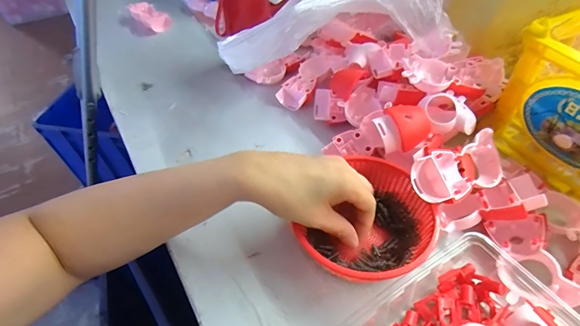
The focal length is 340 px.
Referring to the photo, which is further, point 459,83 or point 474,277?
point 459,83

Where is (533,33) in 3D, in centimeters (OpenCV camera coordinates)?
(25.0, -13.3, 35.5)

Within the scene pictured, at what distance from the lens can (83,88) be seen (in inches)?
21.36

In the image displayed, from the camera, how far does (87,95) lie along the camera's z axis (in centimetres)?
54.8

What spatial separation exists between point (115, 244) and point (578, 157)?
463 mm

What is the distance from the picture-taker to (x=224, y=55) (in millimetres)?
443

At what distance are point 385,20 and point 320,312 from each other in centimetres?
46.8

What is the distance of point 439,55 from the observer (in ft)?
1.370

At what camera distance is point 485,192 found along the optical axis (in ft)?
1.161

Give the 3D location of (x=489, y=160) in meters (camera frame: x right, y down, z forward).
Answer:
(0.207, -0.003, 0.358)

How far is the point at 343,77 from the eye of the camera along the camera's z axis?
0.447 m

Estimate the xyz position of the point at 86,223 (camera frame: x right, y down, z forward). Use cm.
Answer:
(-18.3, 5.4, 30.9)

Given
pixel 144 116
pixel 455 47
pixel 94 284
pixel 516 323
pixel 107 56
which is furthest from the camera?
pixel 94 284

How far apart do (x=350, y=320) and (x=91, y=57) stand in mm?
501

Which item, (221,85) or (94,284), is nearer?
(221,85)

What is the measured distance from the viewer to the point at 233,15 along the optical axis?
20.28 inches

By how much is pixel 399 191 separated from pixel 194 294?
0.774 ft

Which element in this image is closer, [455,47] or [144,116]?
[455,47]

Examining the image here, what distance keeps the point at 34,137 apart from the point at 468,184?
194.2cm

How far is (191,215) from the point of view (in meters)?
0.316

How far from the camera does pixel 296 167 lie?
288mm

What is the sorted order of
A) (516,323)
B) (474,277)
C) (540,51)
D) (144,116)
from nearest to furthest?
(516,323), (474,277), (540,51), (144,116)

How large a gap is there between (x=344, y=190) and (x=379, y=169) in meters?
0.102
